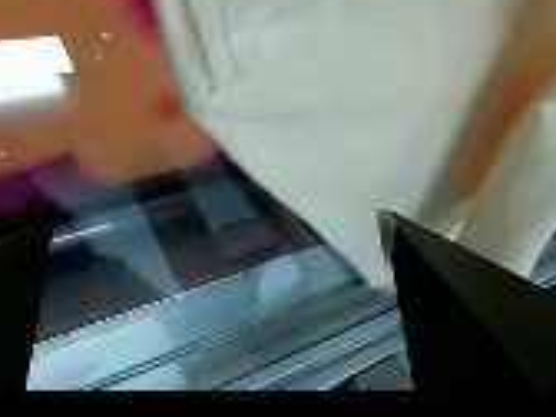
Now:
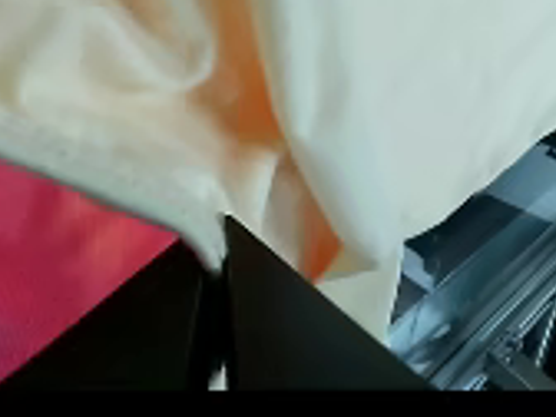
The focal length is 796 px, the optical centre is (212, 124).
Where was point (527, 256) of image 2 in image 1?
out of view
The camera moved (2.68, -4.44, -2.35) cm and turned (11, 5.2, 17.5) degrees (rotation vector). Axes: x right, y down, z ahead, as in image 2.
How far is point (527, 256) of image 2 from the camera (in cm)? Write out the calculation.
Same point in image 1: out of view, so can't triangulate
Depth by eye ≈ 59.7 cm
